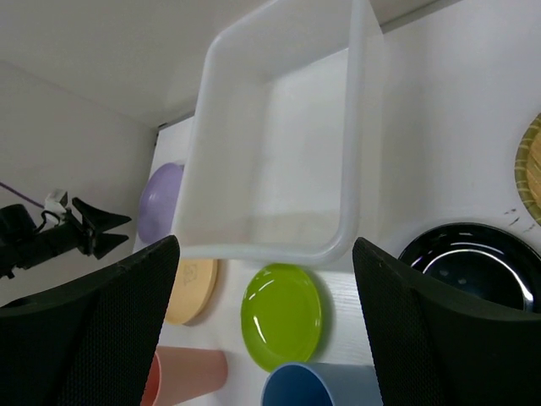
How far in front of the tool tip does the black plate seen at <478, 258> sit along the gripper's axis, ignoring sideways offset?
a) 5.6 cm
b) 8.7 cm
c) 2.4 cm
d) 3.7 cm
b
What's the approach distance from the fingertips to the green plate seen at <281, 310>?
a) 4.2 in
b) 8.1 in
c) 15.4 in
a
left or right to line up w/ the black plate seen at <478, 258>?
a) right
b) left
a
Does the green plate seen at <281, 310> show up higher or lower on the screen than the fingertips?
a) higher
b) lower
b
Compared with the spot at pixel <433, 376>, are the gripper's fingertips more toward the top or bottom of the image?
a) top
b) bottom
a
